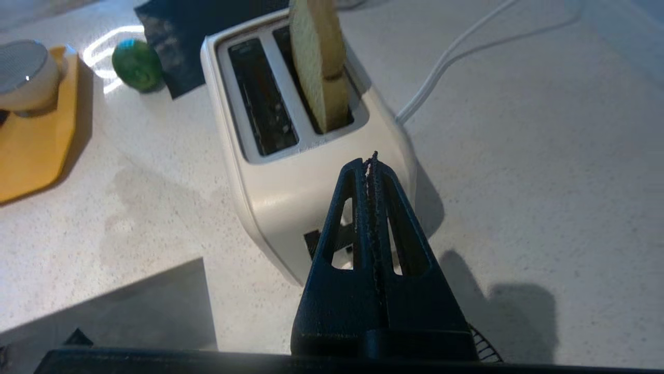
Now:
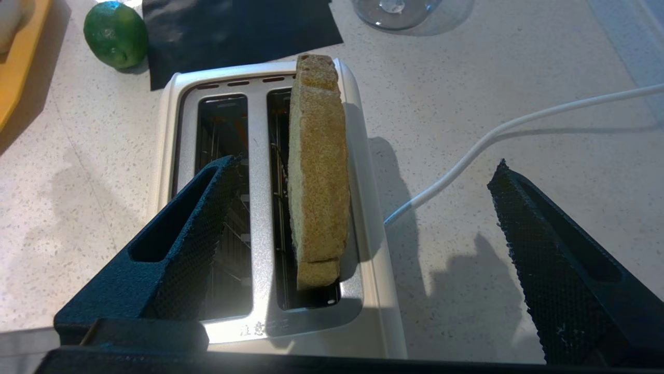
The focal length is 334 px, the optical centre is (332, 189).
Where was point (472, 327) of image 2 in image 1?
[472, 191]
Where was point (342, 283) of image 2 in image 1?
[353, 112]
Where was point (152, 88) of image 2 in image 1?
[173, 98]
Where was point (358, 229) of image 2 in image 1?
[354, 81]
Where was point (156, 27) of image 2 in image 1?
[164, 55]
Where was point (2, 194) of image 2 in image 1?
[78, 200]
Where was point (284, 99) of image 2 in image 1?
[284, 34]
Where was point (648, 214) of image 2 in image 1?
[586, 78]
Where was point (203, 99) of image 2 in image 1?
[230, 48]
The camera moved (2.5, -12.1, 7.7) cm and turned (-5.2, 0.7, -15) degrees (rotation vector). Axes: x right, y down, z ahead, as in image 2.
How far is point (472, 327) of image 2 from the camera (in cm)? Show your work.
Match in image 1: (472, 191)
Lens distortion: small
Without the rotation = (472, 191) rotated by (5.2, -0.7, 15) degrees = (466, 197)
Shift in y = 197 - 327 = -130 px
Pixels from centre = 197 - 189 = 8 px
Depth = (focal length × move down - pixels from centre × move ahead) / shift = (334 × (-12.1) - 8 × 7.7) / (-130) = (-4041.4 - 61.6) / (-130) = -4103 / (-130) = 31.6 cm
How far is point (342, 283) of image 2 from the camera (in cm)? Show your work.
Match in image 1: (353, 112)
Lens distortion: small
Without the rotation = (353, 112) rotated by (5.2, -0.7, 15) degrees = (373, 88)
Shift in y = 88 - 283 = -195 px
Pixels from centre = 88 - 189 = -101 px
Depth = (focal length × move down - pixels from centre × move ahead) / shift = (334 × (-12.1) - (-101) × 7.7) / (-195) = (-4041.4 - (-777.7)) / (-195) = -3263.7 / (-195) = 16.7 cm
